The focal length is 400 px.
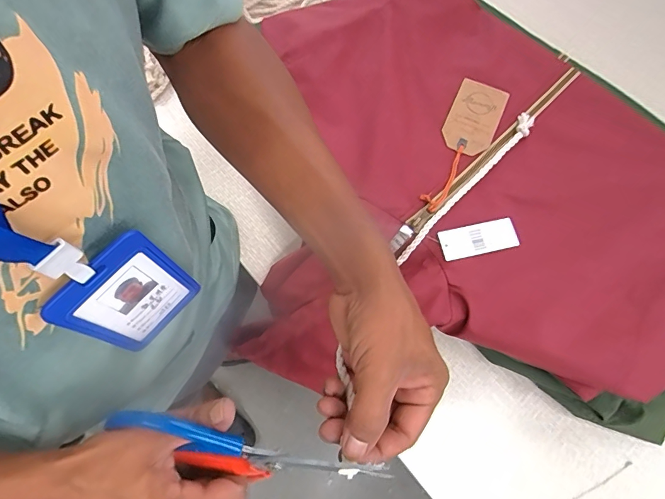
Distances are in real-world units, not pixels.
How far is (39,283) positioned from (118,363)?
4.42 inches

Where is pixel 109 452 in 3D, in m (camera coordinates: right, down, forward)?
(-0.140, 0.128, 0.255)

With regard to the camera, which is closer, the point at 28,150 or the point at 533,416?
the point at 28,150

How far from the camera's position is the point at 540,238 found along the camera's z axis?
1.397 feet

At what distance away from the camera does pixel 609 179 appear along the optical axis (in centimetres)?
43.8

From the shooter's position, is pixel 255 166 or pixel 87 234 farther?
pixel 255 166

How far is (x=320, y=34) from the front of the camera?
46.8cm

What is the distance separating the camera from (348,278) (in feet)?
0.919

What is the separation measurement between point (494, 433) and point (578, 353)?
5.50 inches

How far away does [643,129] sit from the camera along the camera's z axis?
483mm

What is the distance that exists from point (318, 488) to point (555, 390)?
0.840 metres

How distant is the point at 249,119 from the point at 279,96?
29mm

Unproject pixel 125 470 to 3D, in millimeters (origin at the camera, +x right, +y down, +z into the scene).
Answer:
(-130, 139, 254)

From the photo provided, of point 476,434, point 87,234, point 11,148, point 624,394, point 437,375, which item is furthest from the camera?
point 476,434

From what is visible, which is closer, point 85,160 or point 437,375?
point 85,160

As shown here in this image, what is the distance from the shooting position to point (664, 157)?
0.441 metres

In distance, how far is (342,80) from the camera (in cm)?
45.8

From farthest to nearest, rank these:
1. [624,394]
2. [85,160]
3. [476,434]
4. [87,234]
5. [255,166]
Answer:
[476,434]
[624,394]
[255,166]
[87,234]
[85,160]

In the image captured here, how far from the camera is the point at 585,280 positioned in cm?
40.6

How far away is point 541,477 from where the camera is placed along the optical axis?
1.448 feet

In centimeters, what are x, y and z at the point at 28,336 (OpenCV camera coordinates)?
(-17.4, 5.0, 23.2)

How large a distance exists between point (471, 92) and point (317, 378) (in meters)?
0.380

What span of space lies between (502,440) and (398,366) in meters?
0.291
